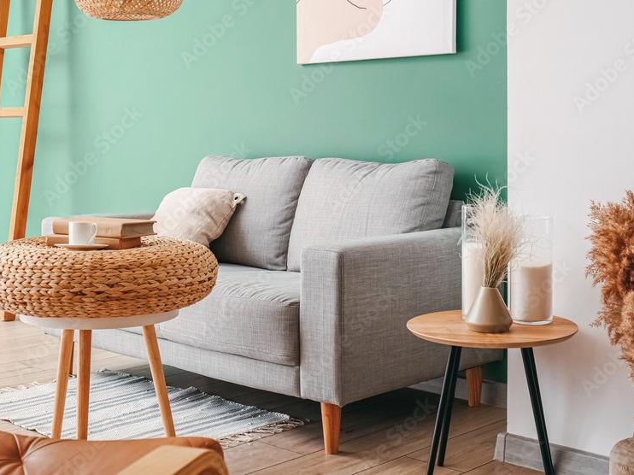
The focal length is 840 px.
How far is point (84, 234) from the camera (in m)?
1.984
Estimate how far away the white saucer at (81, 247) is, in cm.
194.6
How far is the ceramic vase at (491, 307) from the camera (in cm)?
206.4
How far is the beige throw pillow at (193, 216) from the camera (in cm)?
338.3
